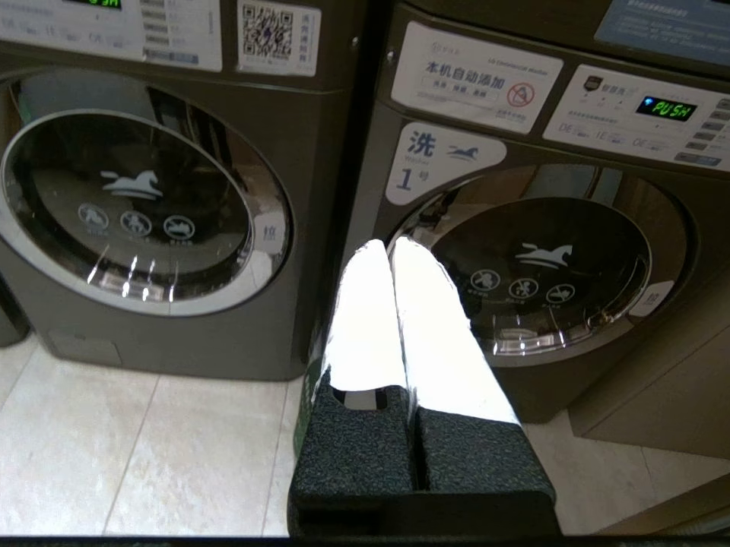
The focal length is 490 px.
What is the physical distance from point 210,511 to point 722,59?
3.982ft

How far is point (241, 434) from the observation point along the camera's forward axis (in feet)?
4.031

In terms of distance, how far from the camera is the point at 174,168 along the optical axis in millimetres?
793

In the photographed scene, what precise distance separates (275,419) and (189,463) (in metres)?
0.228

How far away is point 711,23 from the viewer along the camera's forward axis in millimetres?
566

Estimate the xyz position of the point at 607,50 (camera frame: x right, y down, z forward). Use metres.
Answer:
(0.288, -0.266, 0.596)

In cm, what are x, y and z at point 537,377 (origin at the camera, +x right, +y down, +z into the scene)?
(41.7, 25.2, 121.0)

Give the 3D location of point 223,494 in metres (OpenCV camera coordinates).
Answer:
(-0.327, 0.511, 1.124)

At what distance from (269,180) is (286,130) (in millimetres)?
104

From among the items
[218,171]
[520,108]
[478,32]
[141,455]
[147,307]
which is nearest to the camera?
[478,32]

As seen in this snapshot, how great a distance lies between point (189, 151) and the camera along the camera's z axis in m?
0.764

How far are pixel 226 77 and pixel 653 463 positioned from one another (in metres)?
1.544

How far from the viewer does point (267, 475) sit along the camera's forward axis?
1.171 meters

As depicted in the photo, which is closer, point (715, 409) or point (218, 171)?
point (218, 171)

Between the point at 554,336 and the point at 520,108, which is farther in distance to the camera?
the point at 554,336

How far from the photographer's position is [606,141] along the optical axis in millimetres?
690

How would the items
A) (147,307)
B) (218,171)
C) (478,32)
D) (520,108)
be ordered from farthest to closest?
1. (147,307)
2. (218,171)
3. (520,108)
4. (478,32)

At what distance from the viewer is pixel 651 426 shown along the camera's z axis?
4.568 ft

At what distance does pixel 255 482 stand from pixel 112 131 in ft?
2.744

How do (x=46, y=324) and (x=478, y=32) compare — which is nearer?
(x=478, y=32)

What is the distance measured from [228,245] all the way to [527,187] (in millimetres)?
538

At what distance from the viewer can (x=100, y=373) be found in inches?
49.80

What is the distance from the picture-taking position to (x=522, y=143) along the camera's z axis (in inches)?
27.59
